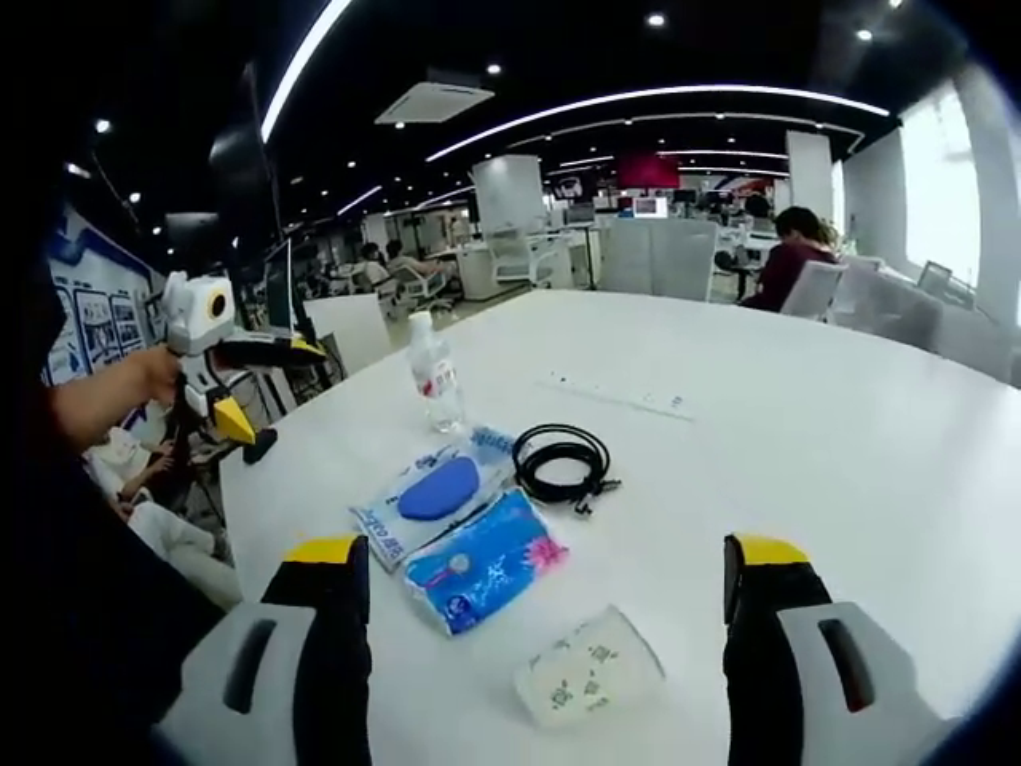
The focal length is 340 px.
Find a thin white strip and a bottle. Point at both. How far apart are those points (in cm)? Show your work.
Thin white strip: at (512, 123), depth ≈ 348.7 cm
Bottle: at (434, 374), depth ≈ 44.8 cm
Offset across the image ≈ 358.9 cm
Depth offset = 348.7 - 44.8 = 303.9 cm
Total distance = √(offset across the image² + depth offset²) = √(358.9² + 303.9²) = 470.3 cm
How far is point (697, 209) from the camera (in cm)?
447.5
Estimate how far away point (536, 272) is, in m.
3.117
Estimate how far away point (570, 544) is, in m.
0.304
